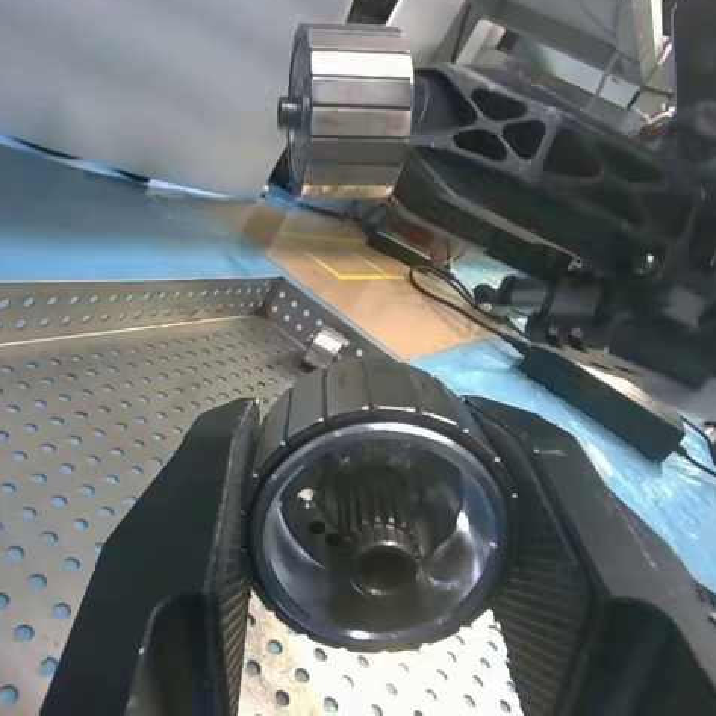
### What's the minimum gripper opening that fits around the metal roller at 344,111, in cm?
Approx. 2.6 cm.

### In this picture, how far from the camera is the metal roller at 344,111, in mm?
Approx. 109 mm.

